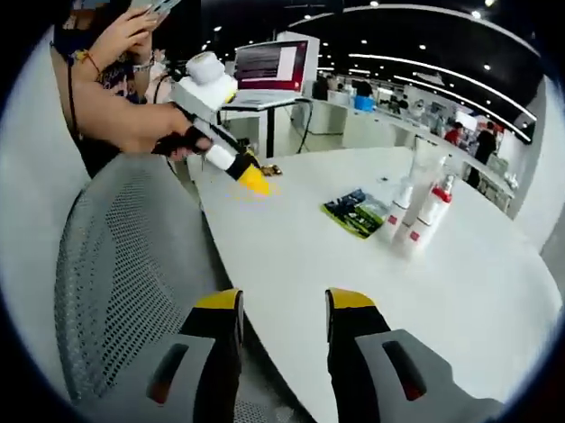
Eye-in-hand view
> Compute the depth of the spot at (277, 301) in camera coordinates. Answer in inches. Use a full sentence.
The camera is separated from the spot at (277, 301) by 8.5 inches.
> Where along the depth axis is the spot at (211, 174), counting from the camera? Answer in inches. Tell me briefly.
The spot at (211, 174) sits 18.7 inches from the camera.
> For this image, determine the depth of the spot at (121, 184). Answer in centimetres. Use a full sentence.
Measured from the camera, the spot at (121, 184) is 15.8 centimetres away.
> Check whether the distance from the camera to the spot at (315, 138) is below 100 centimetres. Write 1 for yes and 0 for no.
0
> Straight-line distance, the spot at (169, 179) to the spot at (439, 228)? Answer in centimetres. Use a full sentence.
Measured point to point, the spot at (169, 179) and the spot at (439, 228) are 58.6 centimetres apart.
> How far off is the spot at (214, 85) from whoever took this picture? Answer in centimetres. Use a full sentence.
In this image, the depth of the spot at (214, 85) is roughly 17.3 centimetres.
